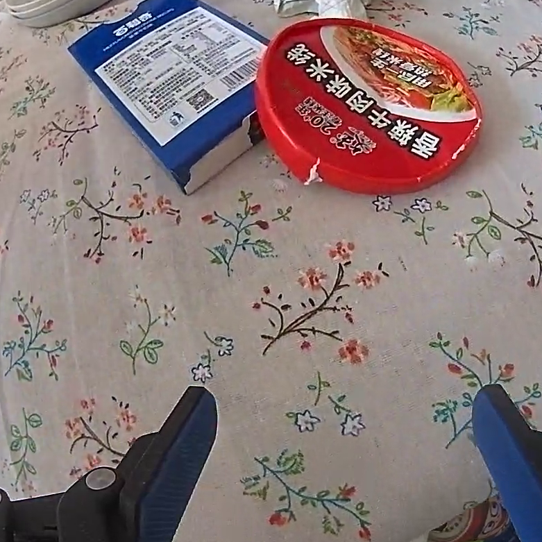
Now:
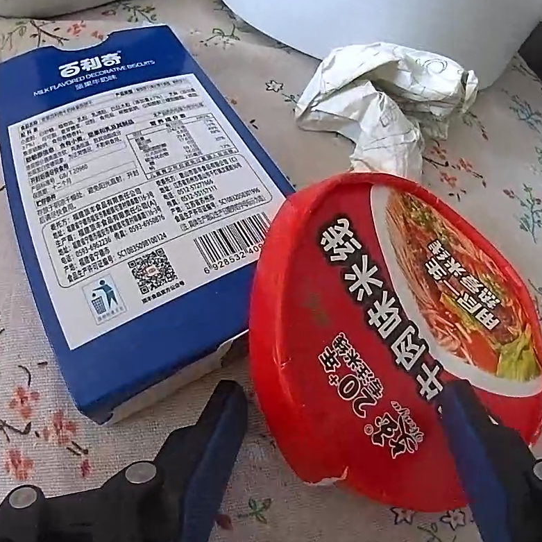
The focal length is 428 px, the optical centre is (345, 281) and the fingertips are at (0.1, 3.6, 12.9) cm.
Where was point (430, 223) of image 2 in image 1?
[372, 39]
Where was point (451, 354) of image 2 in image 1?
[395, 104]
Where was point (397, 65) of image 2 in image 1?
out of view
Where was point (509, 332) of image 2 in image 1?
[440, 87]
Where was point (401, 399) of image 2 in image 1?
[356, 126]
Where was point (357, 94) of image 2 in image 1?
out of view
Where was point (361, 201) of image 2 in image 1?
[313, 34]
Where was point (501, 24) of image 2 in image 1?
out of view
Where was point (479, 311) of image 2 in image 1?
[414, 79]
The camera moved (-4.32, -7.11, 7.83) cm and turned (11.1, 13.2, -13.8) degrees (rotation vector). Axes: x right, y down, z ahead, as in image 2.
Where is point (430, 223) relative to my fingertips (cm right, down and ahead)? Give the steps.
Same point in image 1: (372, 39)
Lens distortion: too large to triangulate
Estimated depth ≈ 16.3 cm
Right of the camera = (x − centre x) × depth / focal length = (430 − 345) × 16.3 / 428 = 3.2 cm
Down from the camera = (y − centre y) × depth / focal length = (223 − 281) × 16.3 / 428 = -2.2 cm
From the fingertips = (right, down, depth) − fingertips = (3.2, -2.2, 16.3) − (0.1, 3.6, 12.9) = (3.1, -5.8, 3.4) cm
Would the fingertips close on that exact spot? no
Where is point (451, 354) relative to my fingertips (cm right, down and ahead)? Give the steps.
Same point in image 1: (395, 104)
Lens distortion: too large to triangulate
Estimated depth ≈ 13.9 cm
Right of the camera = (x − centre x) × depth / focal length = (451 − 345) × 13.9 / 428 = 3.4 cm
Down from the camera = (y − centre y) × depth / focal length = (354 − 281) × 13.9 / 428 = 2.4 cm
From the fingertips = (right, down, depth) − fingertips = (3.4, 2.4, 13.9) − (0.1, 3.6, 12.9) = (3.3, -1.2, 1.0) cm
Would the fingertips close on that exact spot? maybe
